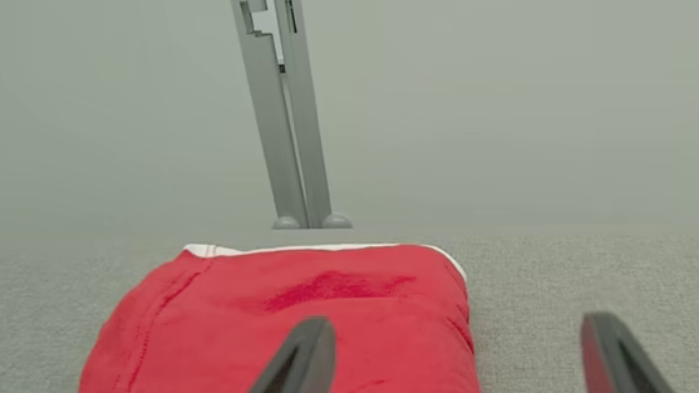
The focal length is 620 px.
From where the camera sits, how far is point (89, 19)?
793mm

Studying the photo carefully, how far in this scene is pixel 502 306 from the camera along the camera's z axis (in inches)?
13.26

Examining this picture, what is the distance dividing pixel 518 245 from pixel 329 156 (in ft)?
1.393

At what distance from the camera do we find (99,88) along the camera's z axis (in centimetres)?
82.4

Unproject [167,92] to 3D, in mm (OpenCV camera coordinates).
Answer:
(-217, -123, 810)

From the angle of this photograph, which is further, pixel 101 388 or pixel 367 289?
pixel 367 289

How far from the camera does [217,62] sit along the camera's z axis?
784mm

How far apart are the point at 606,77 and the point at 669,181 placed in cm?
15.8

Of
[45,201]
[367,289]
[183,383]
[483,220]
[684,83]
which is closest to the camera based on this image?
[183,383]

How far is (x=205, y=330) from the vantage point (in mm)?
250

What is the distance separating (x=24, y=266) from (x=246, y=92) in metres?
0.383

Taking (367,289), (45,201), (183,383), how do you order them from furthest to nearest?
(45,201)
(367,289)
(183,383)

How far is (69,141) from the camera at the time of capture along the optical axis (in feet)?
2.815

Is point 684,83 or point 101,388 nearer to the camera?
point 101,388

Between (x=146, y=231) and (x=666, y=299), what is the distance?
724 millimetres

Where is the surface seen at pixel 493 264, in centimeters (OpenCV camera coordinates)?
(9.2, 4.3, 38.7)

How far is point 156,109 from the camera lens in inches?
32.29

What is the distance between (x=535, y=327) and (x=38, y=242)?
400 millimetres

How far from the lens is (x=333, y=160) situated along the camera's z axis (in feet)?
2.649

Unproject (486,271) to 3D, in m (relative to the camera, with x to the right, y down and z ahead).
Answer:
(0.086, 0.047, 0.381)

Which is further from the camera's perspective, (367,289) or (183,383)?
(367,289)

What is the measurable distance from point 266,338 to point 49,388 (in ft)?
0.458

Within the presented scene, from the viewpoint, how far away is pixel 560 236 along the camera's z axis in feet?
1.386
